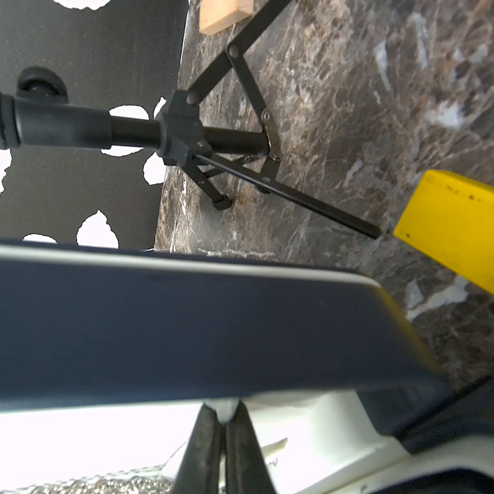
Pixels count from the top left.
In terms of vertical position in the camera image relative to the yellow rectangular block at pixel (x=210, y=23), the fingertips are further down.
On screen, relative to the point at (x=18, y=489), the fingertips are higher.
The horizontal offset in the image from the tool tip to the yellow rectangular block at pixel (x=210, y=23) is 1.0cm to the left.
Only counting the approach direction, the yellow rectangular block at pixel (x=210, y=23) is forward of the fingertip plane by 25.2cm.
